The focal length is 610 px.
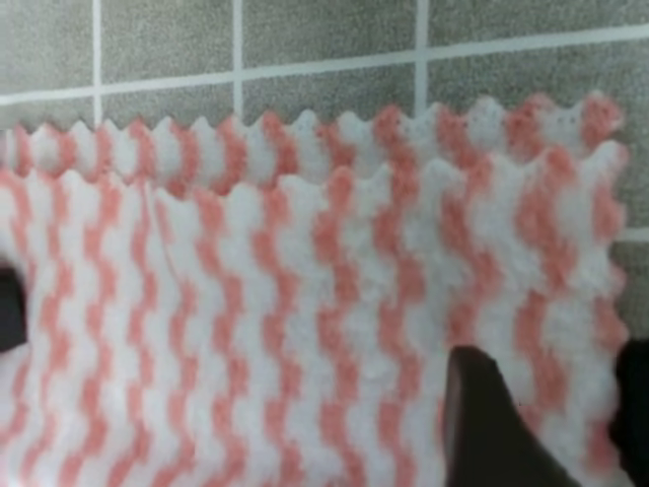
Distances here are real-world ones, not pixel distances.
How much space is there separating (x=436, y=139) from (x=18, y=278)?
5.35 inches

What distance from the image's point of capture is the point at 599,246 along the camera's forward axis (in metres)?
0.12

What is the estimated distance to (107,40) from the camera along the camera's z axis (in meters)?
0.18

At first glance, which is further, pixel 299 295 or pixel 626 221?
pixel 299 295

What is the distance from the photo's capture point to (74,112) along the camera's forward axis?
0.19 metres

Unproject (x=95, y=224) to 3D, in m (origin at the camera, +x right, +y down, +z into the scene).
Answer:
(-0.064, -0.011, 0.182)

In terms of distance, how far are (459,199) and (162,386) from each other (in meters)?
0.10

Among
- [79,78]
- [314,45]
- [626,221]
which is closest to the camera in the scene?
[626,221]

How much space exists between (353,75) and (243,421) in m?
0.09

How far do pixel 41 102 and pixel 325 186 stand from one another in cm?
10.4

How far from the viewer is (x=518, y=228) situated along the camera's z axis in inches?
5.12

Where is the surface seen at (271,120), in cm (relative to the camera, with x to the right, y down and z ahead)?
(-1.1, -3.6, 15.9)

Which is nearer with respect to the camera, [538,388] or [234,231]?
[538,388]

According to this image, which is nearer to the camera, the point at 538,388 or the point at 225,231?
the point at 538,388

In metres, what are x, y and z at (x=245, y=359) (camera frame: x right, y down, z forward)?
(-0.017, 0.025, 0.160)

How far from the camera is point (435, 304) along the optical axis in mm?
139

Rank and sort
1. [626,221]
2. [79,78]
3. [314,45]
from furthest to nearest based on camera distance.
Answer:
[79,78] > [314,45] > [626,221]

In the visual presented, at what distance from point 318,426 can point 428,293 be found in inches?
1.69

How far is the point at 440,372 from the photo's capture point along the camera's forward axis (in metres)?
0.14

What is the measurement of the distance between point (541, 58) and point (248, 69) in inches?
2.82

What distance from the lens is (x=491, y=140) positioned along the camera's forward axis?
0.441 feet

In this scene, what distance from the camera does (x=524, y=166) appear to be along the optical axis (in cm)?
12.9

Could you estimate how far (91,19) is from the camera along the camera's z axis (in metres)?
0.18
